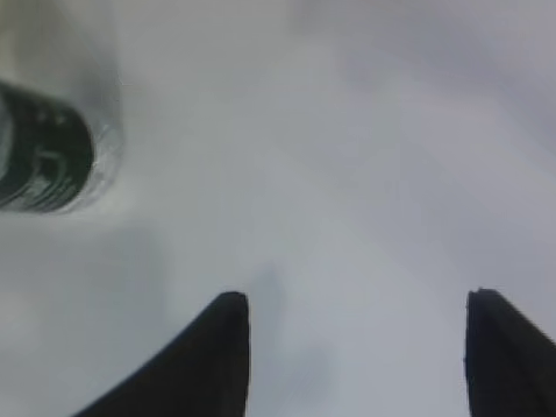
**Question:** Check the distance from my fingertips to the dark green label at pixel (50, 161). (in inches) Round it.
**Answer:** About 8 inches straight-line.

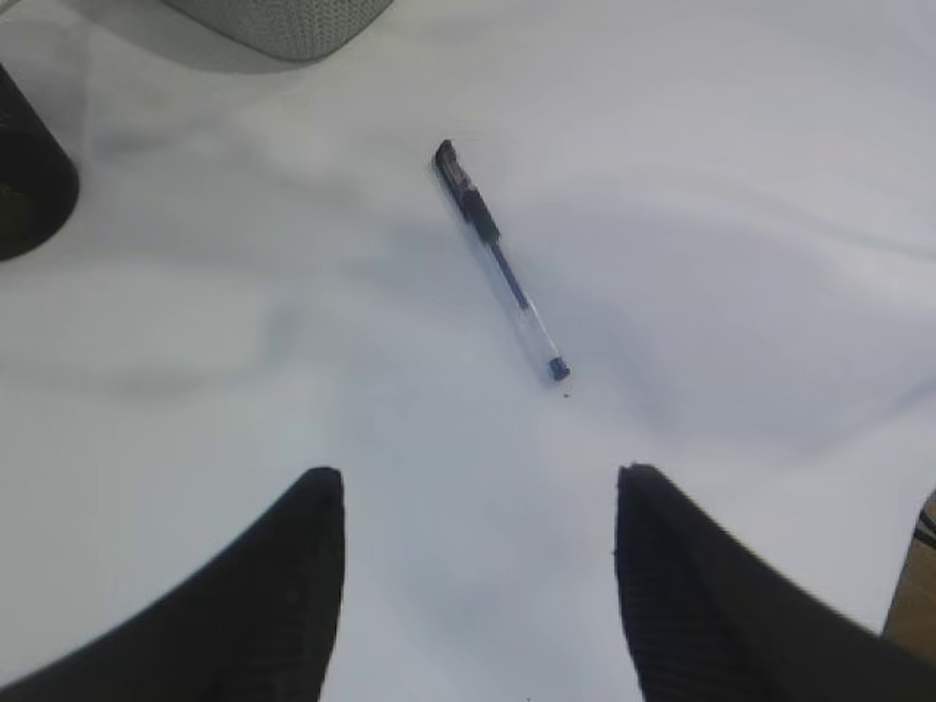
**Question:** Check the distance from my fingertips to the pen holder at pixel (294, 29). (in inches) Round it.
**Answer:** About 14 inches straight-line.

